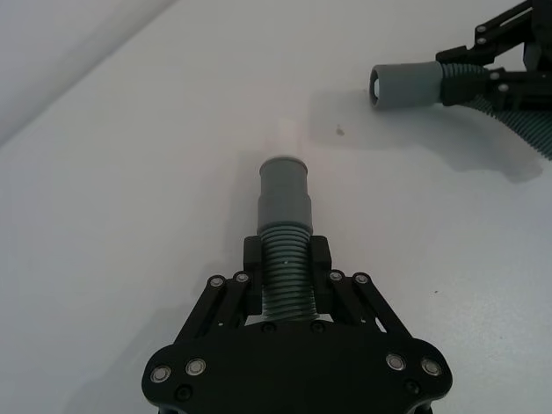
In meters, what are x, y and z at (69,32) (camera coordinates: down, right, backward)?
(-0.107, -0.127, -0.209)

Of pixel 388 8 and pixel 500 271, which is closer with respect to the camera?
pixel 500 271

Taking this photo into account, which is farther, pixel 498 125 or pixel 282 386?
pixel 498 125

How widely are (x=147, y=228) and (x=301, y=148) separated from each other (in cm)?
9.6

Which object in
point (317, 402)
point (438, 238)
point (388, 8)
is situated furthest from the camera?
point (388, 8)

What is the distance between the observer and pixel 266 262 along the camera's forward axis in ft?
0.519

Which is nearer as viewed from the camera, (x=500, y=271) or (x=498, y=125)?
(x=500, y=271)

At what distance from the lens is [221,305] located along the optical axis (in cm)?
13.7

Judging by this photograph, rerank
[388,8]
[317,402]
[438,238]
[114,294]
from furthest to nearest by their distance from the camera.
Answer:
1. [388,8]
2. [438,238]
3. [114,294]
4. [317,402]

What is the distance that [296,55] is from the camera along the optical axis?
24.7 centimetres

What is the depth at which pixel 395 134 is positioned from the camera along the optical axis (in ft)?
0.745

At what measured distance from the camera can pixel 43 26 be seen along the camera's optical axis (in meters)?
0.205

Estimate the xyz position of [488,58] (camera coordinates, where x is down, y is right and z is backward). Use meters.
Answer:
(-0.087, 0.124, -0.202)

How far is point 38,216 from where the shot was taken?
0.146 metres

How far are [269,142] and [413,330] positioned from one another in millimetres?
121

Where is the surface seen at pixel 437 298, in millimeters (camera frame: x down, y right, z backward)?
(45, 79, -169)

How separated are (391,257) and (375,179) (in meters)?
0.048

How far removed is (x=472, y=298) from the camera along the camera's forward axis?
173mm

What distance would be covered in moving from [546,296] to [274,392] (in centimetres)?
17.1

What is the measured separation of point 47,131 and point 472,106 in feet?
0.763

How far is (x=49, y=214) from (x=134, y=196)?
0.036 m

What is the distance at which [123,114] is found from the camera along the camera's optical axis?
185 mm

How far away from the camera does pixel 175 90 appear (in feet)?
0.664
